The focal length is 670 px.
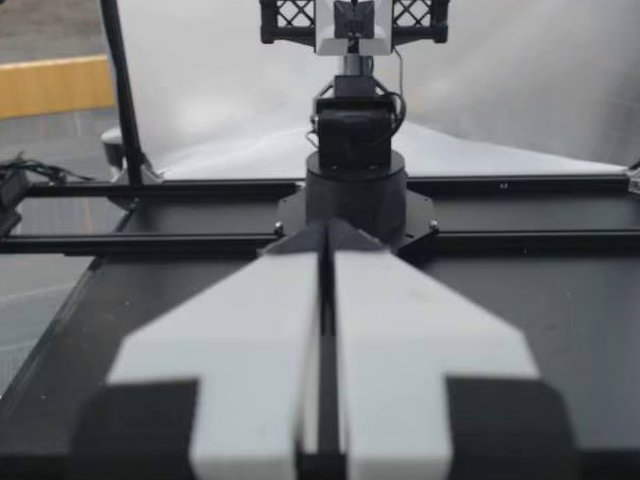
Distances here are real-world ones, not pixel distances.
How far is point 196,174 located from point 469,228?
0.481 meters

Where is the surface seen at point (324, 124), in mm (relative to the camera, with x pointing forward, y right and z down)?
(795, 6, -138)

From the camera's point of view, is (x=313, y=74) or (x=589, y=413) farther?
(x=313, y=74)

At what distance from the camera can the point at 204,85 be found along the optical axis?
1.161 m

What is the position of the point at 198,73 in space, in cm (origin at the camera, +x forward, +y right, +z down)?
(114.6, -20.9, -28.8)

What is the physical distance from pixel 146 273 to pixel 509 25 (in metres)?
0.767

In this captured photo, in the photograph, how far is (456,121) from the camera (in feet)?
4.233

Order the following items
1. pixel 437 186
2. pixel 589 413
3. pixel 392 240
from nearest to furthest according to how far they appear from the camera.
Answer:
1. pixel 589 413
2. pixel 392 240
3. pixel 437 186

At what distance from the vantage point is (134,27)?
3.487 ft

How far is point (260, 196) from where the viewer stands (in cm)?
105.8

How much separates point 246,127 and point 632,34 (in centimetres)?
67.3

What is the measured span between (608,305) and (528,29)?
2.014ft

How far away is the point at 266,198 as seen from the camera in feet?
3.442

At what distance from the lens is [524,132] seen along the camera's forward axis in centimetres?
123.4

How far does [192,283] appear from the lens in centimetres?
79.8

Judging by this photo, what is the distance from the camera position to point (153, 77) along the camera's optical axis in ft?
3.640

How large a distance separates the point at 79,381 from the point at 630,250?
67.0 cm

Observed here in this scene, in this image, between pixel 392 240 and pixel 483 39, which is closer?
pixel 392 240

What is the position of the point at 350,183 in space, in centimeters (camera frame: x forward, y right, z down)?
(81.8, 3.8, -6.9)

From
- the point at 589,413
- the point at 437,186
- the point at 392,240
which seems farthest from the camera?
the point at 437,186

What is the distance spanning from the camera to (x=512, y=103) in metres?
1.224

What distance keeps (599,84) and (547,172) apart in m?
0.180

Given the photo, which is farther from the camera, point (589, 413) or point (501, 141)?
point (501, 141)
